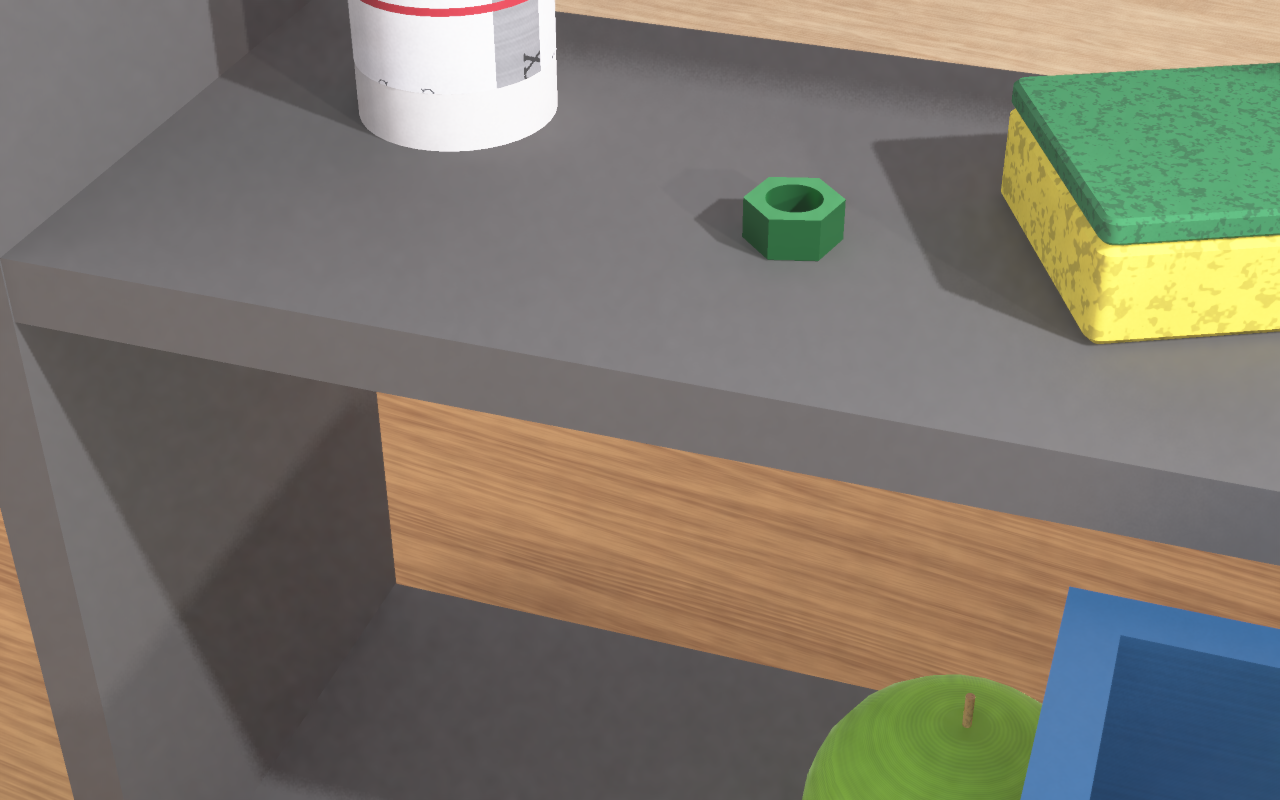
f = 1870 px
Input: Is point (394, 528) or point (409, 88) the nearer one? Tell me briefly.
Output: Of point (394, 528) and point (409, 88), the lower depth value goes to point (409, 88).
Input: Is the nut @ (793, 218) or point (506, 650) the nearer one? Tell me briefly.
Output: Of the nut @ (793, 218) and point (506, 650), the lower depth value goes to the nut @ (793, 218).
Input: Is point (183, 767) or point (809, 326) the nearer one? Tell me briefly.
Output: Of point (183, 767) and point (809, 326), the lower depth value goes to point (809, 326).
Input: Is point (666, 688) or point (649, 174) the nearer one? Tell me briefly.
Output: Of point (666, 688) and point (649, 174), the lower depth value goes to point (649, 174).
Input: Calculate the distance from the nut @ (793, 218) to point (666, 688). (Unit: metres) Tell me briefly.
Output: As the crow flies, the nut @ (793, 218) to point (666, 688) is 0.257 m.
